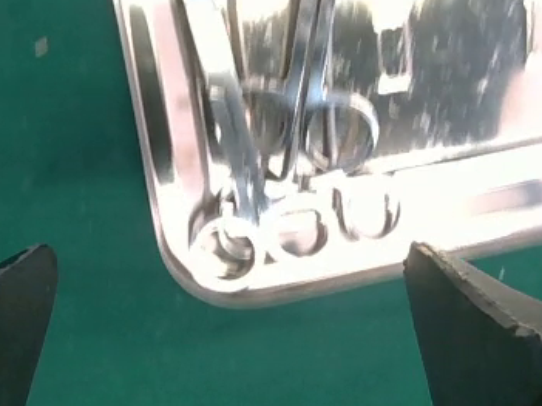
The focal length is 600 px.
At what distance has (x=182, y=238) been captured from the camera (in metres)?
0.218

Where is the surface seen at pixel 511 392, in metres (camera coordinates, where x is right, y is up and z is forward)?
(0.036, -0.028, 0.092)

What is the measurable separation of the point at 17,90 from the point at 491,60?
168 mm

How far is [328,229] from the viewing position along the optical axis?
0.752 ft

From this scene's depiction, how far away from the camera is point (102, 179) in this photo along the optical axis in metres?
0.206

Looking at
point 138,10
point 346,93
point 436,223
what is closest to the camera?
point 138,10

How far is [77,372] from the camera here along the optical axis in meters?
0.228

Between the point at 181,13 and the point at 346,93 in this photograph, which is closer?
the point at 181,13

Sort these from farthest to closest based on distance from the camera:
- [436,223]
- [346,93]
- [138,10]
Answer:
1. [436,223]
2. [346,93]
3. [138,10]

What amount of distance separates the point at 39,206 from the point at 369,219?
0.393 ft

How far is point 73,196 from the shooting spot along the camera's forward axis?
0.674 feet

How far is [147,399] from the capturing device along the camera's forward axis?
238 mm

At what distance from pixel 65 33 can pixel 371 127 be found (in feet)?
0.363

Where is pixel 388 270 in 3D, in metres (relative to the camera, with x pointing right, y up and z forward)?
(0.046, -0.026, 0.242)

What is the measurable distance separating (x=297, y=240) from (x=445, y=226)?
0.061 metres

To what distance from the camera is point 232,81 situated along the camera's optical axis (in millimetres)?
203

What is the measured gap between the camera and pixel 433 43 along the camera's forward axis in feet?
0.704

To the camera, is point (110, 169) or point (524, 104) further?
point (524, 104)

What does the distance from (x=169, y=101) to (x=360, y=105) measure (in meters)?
0.069

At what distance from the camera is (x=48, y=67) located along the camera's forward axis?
0.624 ft

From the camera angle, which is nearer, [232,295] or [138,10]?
[138,10]

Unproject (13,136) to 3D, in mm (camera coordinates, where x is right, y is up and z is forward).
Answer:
(-85, 22, 195)

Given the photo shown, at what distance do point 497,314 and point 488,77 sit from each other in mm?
148
